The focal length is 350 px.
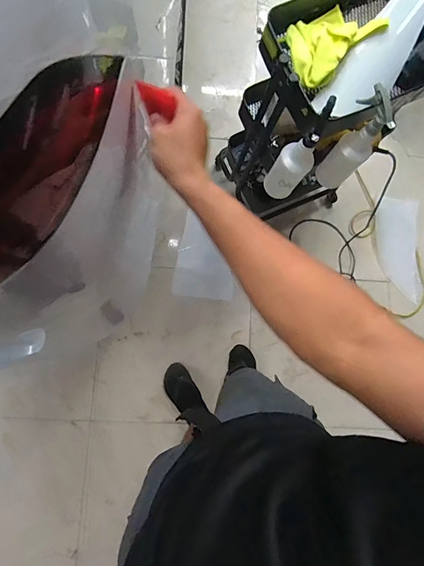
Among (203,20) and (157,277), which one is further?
(203,20)

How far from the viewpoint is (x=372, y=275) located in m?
1.517

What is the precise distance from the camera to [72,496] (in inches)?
49.90

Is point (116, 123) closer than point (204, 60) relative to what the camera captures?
Yes

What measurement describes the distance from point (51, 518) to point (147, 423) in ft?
1.528

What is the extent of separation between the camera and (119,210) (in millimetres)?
1297

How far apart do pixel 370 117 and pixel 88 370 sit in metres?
1.210

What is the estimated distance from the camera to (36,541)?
1.259 meters

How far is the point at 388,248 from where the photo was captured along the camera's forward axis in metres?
1.502

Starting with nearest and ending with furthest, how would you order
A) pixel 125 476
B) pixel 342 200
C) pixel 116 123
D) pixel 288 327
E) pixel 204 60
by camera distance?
pixel 288 327, pixel 116 123, pixel 125 476, pixel 342 200, pixel 204 60

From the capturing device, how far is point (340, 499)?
0.263m

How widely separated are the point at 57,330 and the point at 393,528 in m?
1.280

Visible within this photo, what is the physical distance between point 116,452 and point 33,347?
2.240ft

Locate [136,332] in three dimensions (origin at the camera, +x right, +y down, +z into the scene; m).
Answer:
(-0.294, 0.188, 1.353)

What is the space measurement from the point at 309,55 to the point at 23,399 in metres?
1.414

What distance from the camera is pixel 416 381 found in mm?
281

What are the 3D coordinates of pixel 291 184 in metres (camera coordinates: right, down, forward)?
(0.205, -0.256, 0.894)

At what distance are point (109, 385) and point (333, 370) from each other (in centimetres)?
115.0

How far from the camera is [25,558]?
1.257 meters

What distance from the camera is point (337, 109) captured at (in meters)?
0.833

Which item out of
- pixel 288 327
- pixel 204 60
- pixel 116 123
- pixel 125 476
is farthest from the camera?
pixel 204 60

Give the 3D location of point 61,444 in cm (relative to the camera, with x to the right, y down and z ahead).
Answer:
(-55.0, 58.7, 128.4)

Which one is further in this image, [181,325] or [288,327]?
[181,325]
